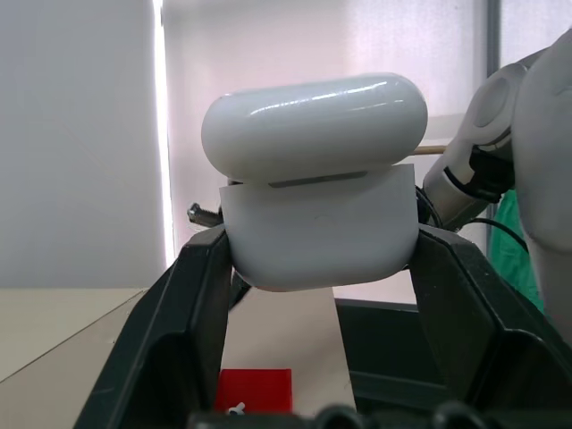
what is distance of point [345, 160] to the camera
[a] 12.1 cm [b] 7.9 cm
[b] 7.9 cm

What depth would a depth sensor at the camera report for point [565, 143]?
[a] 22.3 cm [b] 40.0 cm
[a] 22.3 cm

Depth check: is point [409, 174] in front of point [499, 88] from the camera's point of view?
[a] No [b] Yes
[b] Yes

